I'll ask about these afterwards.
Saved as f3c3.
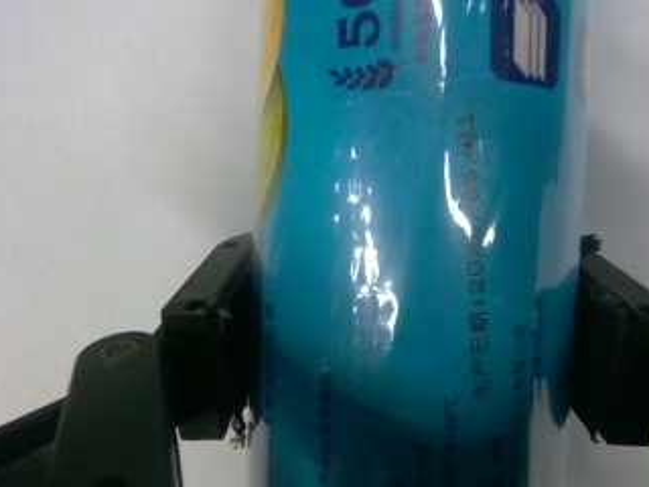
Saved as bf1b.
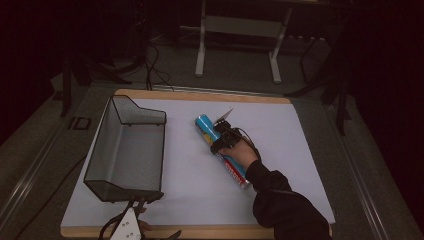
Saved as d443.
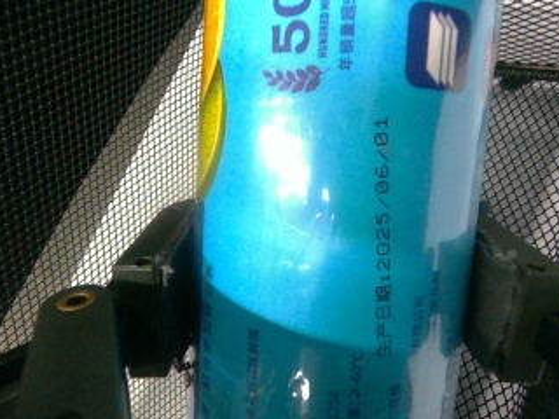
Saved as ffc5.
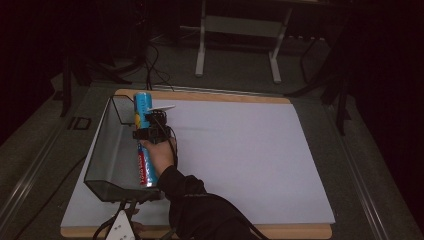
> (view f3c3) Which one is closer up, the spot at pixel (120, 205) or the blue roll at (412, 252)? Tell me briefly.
The closer one is the blue roll at (412, 252).
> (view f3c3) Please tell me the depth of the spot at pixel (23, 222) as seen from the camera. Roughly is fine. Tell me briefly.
0.13 m from the camera.
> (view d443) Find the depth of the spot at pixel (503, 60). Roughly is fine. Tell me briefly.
It's about 0.17 m away.
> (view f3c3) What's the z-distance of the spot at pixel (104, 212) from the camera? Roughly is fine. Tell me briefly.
0.13 m.
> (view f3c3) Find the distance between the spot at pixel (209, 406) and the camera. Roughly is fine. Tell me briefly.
Roughly 0.07 m from the viewpoint.
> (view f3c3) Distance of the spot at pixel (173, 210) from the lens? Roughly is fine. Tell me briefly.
0.13 m or so.
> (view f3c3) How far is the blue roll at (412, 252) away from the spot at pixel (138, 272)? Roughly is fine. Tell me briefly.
Just about 0.10 m.
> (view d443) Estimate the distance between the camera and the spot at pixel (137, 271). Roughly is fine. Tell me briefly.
It's roughly 0.06 m from the lens.
